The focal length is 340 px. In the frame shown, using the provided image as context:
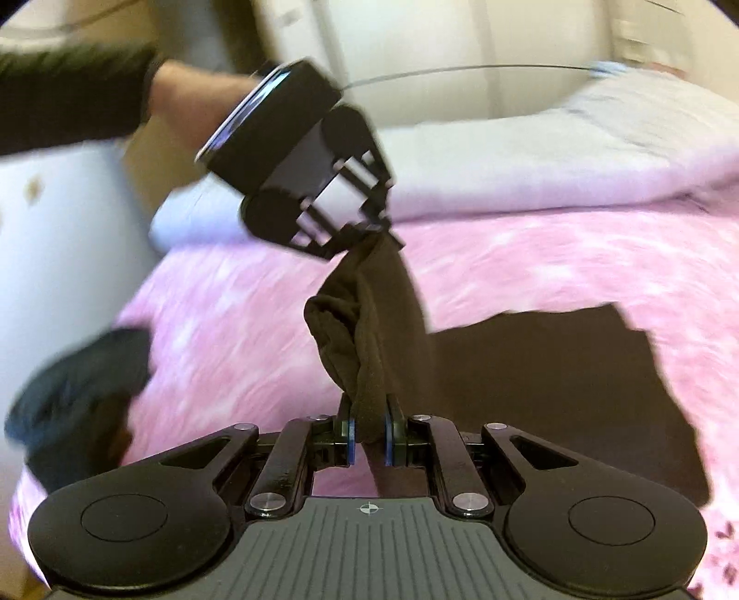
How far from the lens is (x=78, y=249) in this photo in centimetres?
101.2

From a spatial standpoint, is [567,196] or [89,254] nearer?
[567,196]

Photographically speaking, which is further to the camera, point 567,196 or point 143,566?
point 567,196

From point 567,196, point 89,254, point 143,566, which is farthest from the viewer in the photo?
point 89,254

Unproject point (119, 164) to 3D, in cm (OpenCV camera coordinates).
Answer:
(-110.8, -71.0, 119.1)

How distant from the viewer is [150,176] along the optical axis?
1.30m

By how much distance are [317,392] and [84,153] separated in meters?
1.49

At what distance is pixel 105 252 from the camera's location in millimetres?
1149

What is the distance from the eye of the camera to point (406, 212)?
0.63 m

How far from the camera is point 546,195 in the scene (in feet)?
1.77

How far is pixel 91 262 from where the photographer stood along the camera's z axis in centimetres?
107.7

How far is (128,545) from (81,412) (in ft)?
1.52

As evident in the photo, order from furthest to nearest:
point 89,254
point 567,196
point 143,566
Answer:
point 89,254
point 567,196
point 143,566

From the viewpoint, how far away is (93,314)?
42.78 inches

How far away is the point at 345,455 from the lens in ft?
0.31

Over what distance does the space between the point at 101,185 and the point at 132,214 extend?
0.23 metres

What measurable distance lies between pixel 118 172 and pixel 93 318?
2.223 feet

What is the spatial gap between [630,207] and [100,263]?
67.91 inches

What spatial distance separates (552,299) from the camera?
0.39m

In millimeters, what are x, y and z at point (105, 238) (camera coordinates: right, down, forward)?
(-1083, -337, 1146)

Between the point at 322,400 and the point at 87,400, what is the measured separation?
35.0cm

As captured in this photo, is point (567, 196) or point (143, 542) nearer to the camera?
point (143, 542)

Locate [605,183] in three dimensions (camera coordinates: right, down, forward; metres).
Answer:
(0.468, -0.256, 0.497)
